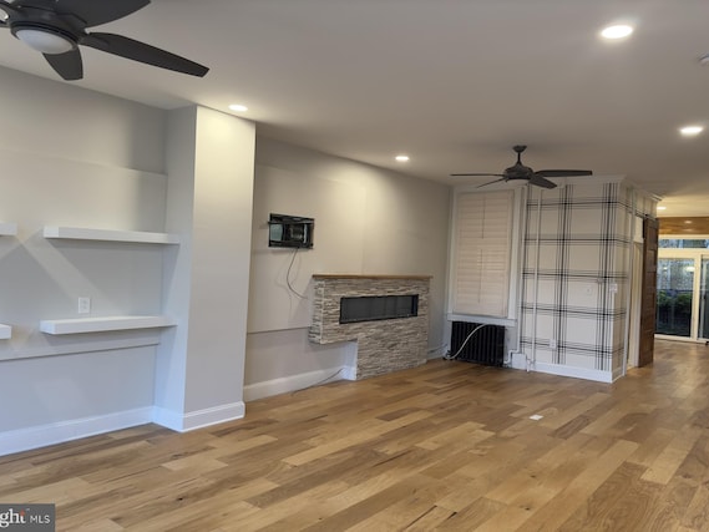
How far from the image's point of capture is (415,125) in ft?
14.9

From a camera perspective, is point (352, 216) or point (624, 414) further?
point (352, 216)

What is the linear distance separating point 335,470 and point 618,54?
9.62 feet

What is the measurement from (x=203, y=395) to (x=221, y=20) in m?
2.82

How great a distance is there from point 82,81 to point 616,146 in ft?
14.5

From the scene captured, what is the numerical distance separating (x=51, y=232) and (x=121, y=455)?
1554 mm

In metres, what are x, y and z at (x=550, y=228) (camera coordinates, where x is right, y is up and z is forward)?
(2.54, 0.49, 7.03)

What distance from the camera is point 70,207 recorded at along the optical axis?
3.88m

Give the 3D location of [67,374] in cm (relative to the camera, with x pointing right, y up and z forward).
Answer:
(-202, -76, 389)

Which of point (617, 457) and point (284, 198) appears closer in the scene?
point (617, 457)

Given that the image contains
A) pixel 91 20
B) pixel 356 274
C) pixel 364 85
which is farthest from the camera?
pixel 356 274

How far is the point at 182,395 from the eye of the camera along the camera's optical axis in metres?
4.21

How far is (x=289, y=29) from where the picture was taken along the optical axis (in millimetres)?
2767

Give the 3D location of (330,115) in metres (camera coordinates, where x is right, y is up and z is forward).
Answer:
(-0.19, 1.20, 4.33)

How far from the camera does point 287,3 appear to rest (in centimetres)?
249

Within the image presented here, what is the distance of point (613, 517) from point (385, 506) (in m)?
1.25

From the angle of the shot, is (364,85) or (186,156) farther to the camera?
(186,156)

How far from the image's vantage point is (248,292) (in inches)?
191

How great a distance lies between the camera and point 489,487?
3311 mm

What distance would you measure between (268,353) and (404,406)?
4.56ft

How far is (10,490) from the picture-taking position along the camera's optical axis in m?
3.06

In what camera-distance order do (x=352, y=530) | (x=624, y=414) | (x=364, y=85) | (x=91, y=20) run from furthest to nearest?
(x=624, y=414) > (x=364, y=85) > (x=352, y=530) > (x=91, y=20)

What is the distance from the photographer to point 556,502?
3125mm
